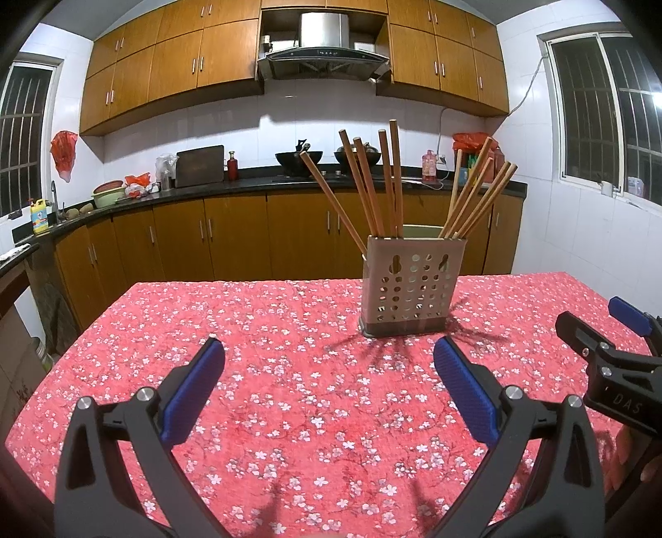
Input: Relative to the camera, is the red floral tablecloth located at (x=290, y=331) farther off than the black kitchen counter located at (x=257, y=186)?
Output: no
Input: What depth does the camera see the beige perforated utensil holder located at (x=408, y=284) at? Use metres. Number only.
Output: 0.32
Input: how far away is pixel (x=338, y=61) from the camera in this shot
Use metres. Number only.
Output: 1.25
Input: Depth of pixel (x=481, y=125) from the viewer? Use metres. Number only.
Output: 1.83
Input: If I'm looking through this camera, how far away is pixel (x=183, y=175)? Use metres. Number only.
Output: 1.67
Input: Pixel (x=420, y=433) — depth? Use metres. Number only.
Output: 0.20
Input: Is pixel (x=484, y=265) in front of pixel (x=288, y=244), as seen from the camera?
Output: no
